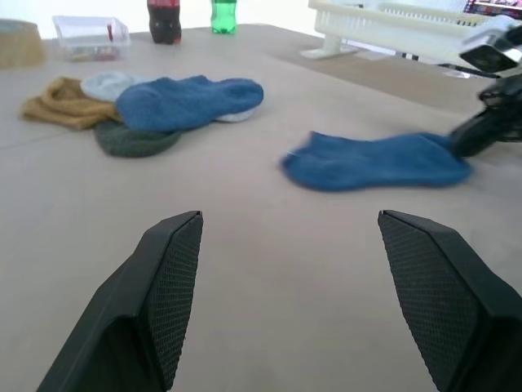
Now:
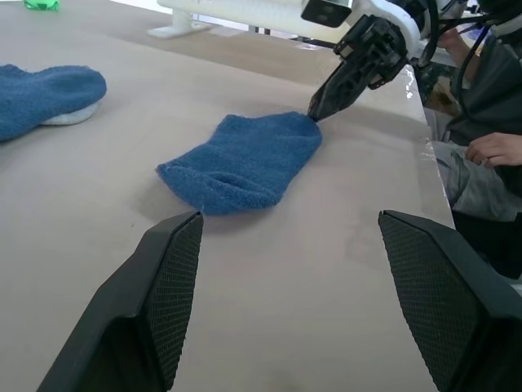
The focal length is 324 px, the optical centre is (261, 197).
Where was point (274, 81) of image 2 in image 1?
[412, 105]
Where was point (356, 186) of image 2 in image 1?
[478, 212]
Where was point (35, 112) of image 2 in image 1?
[213, 110]
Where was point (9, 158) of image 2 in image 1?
[192, 140]
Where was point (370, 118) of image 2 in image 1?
[515, 151]
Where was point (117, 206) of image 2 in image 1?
[261, 186]
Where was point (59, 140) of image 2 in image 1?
[225, 133]
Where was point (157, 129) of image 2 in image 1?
[298, 134]
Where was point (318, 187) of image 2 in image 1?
[437, 205]
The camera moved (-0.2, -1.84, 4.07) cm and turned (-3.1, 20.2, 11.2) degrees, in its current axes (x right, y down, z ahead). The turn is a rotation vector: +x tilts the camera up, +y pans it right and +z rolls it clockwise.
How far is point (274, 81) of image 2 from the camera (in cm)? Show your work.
Same point in image 1: (412, 105)
Lens distortion: small
Corrected for the turn = (412, 105) rotated by (3.1, -20.2, -11.2) degrees = (270, 79)
Parallax in x = 270 − 274 = -4 px, too small to triangulate
Depth ≈ 43.4 cm
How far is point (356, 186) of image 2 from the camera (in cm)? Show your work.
Same point in image 1: (478, 212)
Lens distortion: small
Corrected for the turn = (478, 212) rotated by (3.1, -20.2, -11.2) degrees = (338, 167)
Parallax in y = 167 − 186 = -19 px
Pixels from centre = 167 − 197 = -30 px
Depth = (focal length × move down − pixels from centre × move ahead) ÷ parallax = (324 × (-1.84) − (-30) × 4.07) ÷ (-19) = (-596.16 − (-122.1)) ÷ (-19) = -474.06 ÷ (-19) = 25.0 cm
